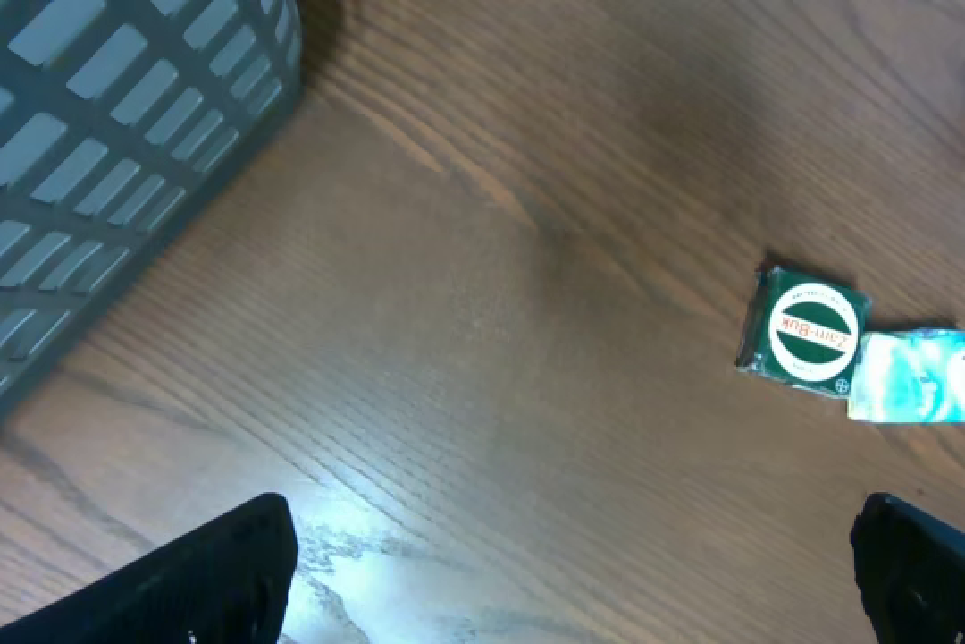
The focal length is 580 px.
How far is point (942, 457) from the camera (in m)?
0.37
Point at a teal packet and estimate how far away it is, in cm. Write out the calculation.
Pixel: (915, 385)
Opposite edges: (916, 331), (916, 423)
Span in the image = 423 - 331 = 92 px
Actual span ~ 5.3 cm
Distance = focal length * actual span / span in the image = 580 * 5.3 / 92 = 33.4 cm
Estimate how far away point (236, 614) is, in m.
0.08
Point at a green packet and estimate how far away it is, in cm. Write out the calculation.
Pixel: (805, 313)
Opposite edges: (747, 316), (856, 346)
Span in the image = sqrt((856 - 747)**2 + (346 - 316)**2) = 113 px
Actual span ~ 6.3 cm
Distance = focal length * actual span / span in the image = 580 * 6.3 / 113 = 32.3 cm
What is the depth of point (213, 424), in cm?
30.7
